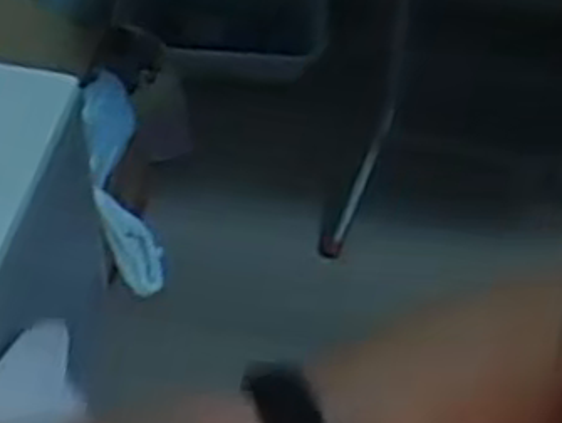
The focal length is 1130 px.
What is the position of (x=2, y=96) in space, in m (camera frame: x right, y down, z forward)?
(-0.207, -0.086, 0.848)

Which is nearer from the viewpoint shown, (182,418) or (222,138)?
(182,418)

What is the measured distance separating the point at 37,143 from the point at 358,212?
1.665 feet

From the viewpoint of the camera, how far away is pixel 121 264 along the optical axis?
1.074 metres

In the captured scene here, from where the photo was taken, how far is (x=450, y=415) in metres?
0.443

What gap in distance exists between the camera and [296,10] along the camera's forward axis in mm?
1337

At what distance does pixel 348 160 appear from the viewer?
5.741 ft

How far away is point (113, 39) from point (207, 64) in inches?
5.74

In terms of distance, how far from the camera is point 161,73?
1.386 m

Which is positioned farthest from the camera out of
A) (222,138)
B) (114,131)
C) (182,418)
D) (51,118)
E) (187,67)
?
(222,138)

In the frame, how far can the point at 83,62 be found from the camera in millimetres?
1320

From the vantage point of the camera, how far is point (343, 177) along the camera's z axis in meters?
1.768

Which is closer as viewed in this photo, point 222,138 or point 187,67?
point 187,67

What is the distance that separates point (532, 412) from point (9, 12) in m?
0.929

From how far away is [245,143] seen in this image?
169.6 cm

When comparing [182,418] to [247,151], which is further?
[247,151]

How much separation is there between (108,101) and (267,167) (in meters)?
0.589

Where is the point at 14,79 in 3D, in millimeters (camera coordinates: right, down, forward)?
(-198, -98, 847)

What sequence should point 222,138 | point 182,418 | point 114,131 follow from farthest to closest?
point 222,138, point 114,131, point 182,418

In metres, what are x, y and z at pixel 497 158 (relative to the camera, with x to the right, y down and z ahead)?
(0.248, -0.061, 1.281)

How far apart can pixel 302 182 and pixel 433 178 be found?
514 millimetres

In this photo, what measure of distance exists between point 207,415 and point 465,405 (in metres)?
0.103

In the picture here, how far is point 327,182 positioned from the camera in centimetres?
178.1
